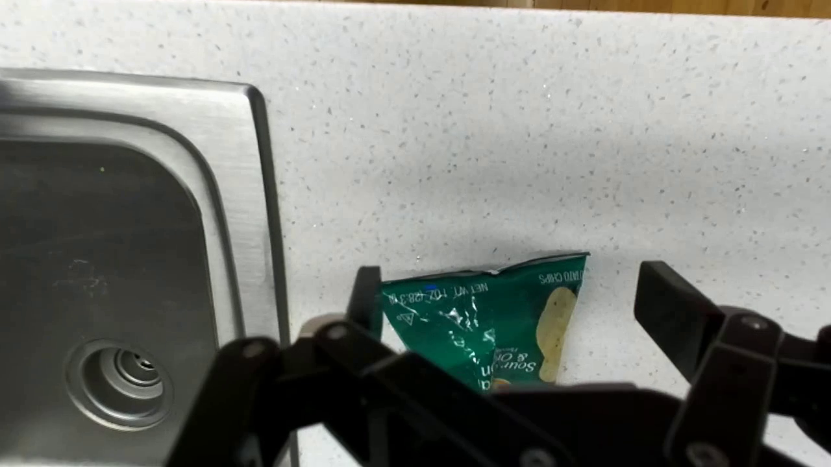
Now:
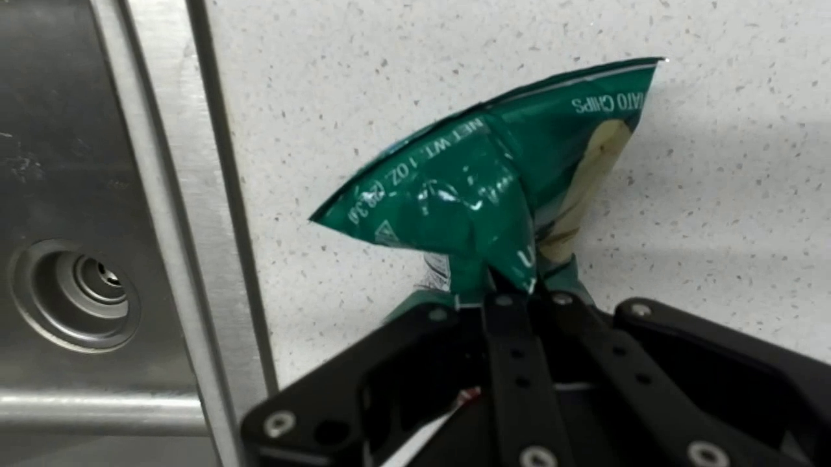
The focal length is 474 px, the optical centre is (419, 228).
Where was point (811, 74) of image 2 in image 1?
hidden
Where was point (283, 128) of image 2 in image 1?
hidden
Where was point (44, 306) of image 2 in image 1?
[89, 389]
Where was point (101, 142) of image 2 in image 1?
[162, 271]
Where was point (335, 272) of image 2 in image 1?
hidden
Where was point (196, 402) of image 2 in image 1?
out of view
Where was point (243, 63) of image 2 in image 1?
[306, 283]
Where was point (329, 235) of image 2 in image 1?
hidden
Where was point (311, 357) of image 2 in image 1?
out of view
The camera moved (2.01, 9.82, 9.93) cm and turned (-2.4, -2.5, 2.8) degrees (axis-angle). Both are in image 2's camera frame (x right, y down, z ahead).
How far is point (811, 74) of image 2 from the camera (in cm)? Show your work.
Same point in image 1: hidden, so can't triangulate
Estimated depth ≈ 19.8 cm
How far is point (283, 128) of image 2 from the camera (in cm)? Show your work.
Same point in image 1: hidden, so can't triangulate
Estimated depth ≈ 21.8 cm
